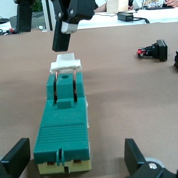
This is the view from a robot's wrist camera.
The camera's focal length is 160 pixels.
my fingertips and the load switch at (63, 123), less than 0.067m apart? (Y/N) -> Y
